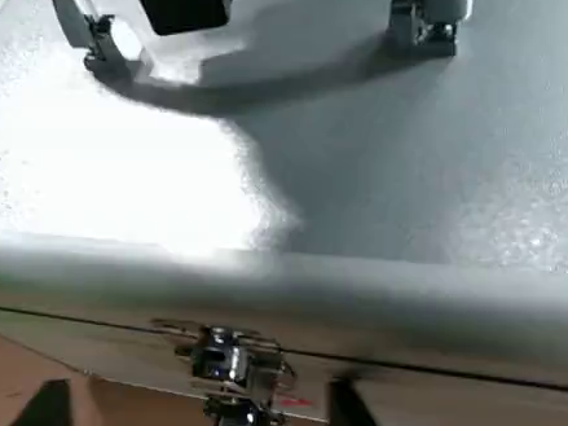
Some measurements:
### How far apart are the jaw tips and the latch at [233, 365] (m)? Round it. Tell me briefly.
The separation between the fingertips and the latch at [233, 365] measures 0.03 m.

